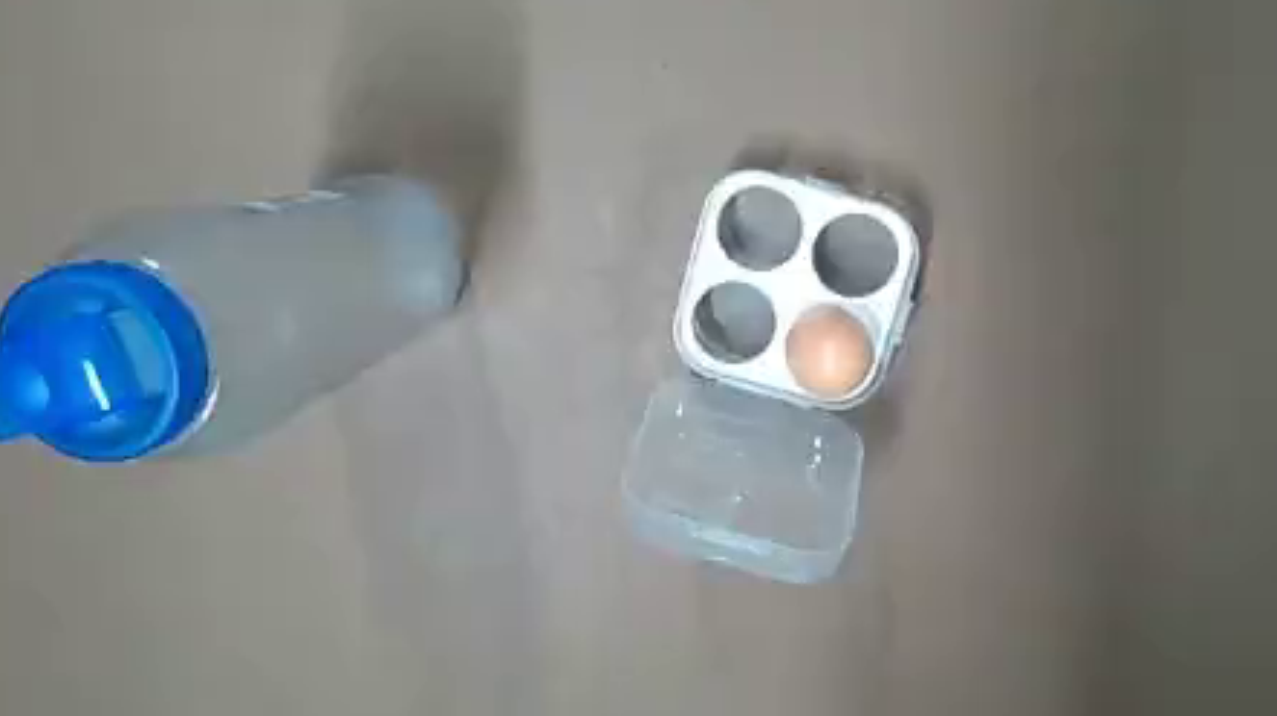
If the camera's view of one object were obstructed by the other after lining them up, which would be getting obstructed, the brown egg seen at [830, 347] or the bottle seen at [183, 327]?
the brown egg
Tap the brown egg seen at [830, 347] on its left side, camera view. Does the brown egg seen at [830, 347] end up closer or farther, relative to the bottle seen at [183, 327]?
farther
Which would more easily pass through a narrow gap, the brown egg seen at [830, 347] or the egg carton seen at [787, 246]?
the brown egg
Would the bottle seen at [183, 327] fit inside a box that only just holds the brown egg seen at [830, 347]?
no
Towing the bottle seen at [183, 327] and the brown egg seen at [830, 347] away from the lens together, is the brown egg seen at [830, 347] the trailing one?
no
